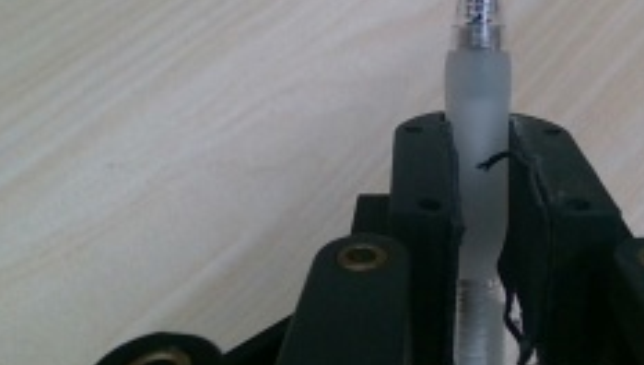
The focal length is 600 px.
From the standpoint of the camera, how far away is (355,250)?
0.073 metres

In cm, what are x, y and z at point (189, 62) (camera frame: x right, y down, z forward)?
(-4.3, -4.0, 20.7)

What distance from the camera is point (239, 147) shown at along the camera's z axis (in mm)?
196

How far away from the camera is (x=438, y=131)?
0.301 feet

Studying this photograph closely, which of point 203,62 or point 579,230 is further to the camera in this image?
point 203,62

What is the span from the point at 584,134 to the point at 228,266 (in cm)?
11.9

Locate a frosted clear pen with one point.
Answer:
[476, 100]

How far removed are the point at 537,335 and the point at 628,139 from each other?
13.0 cm

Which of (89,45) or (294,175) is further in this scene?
(89,45)

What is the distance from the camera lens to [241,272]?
18.6 cm

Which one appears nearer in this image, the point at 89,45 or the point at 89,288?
the point at 89,288

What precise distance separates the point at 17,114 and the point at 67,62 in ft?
0.074

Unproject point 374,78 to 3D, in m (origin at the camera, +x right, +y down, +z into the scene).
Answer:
(0.018, -0.034, 0.197)

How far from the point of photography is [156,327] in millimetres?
185

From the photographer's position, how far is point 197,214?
19.2 cm

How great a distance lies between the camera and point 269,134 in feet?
0.644

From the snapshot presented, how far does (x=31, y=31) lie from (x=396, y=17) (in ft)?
0.405

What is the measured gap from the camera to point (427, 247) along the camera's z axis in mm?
75
